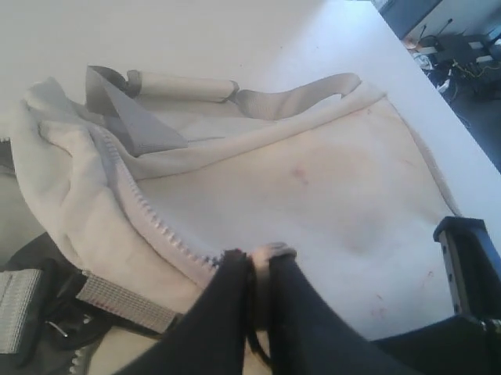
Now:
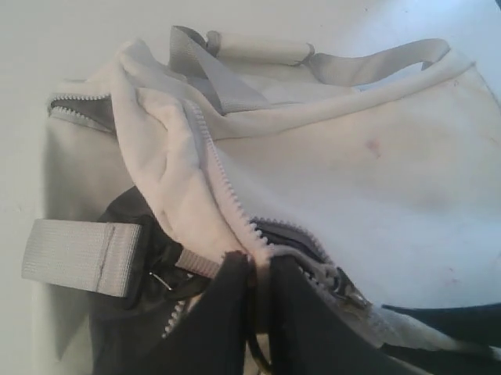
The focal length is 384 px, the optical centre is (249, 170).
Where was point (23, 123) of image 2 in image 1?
out of view
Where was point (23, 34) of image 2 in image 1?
out of view
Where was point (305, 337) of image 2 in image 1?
on the gripper
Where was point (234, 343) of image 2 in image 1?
on the gripper
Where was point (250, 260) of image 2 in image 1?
on the gripper
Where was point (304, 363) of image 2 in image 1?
on the gripper
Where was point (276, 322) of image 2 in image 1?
on the gripper
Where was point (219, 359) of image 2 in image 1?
on the gripper
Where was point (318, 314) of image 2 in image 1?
on the gripper
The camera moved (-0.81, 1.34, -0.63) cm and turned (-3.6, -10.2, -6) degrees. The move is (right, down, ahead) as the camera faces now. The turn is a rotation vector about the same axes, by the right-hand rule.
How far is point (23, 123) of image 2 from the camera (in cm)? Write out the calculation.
Same point in image 1: out of view, so can't triangulate
Depth by eye: about 32.5 cm
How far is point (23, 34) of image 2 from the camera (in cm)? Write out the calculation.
Same point in image 1: out of view, so can't triangulate
Depth by eye: about 37.0 cm
